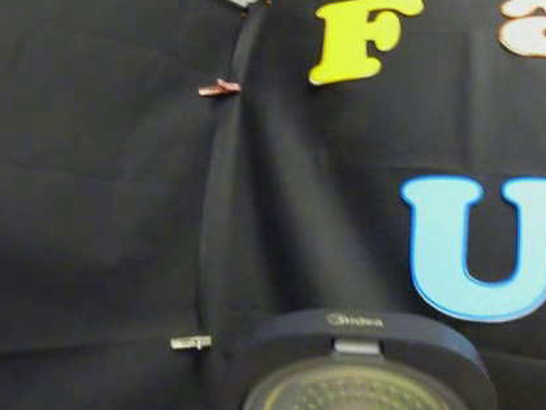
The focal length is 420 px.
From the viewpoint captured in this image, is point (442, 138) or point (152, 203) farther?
point (152, 203)

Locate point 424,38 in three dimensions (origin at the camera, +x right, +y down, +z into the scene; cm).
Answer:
(33.3, -49.7, 92.2)

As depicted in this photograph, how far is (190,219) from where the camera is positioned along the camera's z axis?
1048 millimetres

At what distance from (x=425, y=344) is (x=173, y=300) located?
80.6cm

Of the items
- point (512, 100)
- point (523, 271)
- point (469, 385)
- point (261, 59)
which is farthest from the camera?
point (261, 59)

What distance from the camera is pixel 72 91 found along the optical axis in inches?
33.07

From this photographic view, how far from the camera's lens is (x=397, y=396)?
28.3 cm

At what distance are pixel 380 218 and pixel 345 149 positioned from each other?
0.22 metres

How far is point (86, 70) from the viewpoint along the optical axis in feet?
2.85

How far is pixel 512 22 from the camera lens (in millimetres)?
770

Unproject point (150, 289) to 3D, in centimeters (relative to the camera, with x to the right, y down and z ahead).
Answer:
(-29.1, 20.5, 92.6)

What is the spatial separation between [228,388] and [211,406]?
2.464 ft

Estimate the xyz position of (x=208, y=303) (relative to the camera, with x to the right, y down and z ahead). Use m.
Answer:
(-0.166, 0.271, 1.010)

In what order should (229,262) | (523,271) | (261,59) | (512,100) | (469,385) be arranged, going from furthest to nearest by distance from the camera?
1. (261,59)
2. (229,262)
3. (512,100)
4. (523,271)
5. (469,385)

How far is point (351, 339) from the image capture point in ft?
0.89

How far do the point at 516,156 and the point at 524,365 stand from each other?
0.47 m

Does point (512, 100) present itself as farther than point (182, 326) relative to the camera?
No

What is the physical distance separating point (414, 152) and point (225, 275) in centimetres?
56.2

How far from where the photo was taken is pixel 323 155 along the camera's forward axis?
1.01m

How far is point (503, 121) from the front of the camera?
2.485 feet

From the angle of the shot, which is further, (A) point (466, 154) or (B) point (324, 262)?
(B) point (324, 262)

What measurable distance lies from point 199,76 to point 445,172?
728mm

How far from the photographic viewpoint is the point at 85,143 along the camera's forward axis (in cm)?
85.8
